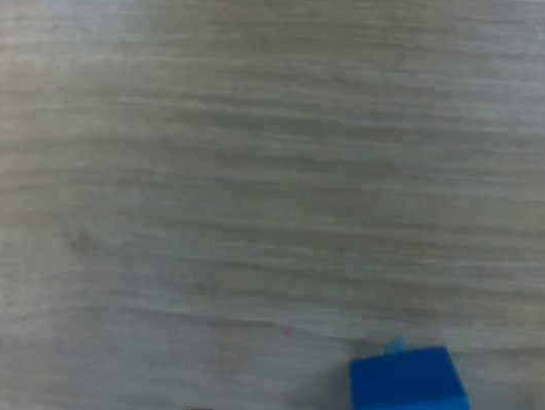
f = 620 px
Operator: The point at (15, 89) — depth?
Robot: approx. 15.5 cm
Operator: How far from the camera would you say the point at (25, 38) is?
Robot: approx. 15.2 cm
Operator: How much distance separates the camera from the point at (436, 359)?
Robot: approx. 15.6 cm
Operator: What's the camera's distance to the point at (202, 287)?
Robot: approx. 16.3 cm
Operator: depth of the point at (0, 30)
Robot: approx. 15.2 cm
